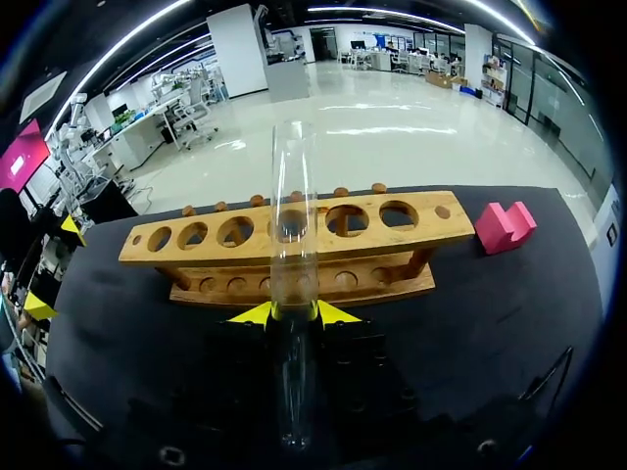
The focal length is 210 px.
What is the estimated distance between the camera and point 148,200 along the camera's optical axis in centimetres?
177.0

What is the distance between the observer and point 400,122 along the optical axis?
211.2 centimetres

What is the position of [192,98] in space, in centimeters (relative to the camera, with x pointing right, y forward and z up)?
(-154.3, 223.4, 185.4)

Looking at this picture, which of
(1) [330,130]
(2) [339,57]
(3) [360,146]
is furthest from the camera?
(2) [339,57]

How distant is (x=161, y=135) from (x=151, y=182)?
1595 millimetres

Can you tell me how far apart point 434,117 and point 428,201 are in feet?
10.554

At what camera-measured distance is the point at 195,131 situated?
99.88 inches

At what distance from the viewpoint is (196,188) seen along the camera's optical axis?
1.715 meters

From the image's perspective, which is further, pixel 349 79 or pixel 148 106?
pixel 349 79

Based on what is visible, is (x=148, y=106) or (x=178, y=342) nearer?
(x=178, y=342)

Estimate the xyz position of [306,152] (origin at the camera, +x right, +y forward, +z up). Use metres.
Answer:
(0.003, 0.105, 0.040)

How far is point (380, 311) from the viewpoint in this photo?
144 mm

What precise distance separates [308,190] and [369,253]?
0.042 meters

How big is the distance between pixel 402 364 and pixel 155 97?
16.586 ft

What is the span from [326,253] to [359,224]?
0.121 m

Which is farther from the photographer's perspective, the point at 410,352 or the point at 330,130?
the point at 330,130

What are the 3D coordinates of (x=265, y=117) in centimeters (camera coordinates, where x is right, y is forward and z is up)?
(-49.1, 261.9, 156.2)

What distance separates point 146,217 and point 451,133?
295.8cm

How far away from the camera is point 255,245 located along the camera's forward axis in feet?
0.326

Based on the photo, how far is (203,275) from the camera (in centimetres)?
17.4

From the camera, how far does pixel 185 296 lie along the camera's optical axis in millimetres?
164

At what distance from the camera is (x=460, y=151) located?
5.436 feet

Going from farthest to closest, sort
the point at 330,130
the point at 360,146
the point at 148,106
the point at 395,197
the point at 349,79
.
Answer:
the point at 349,79
the point at 148,106
the point at 330,130
the point at 360,146
the point at 395,197
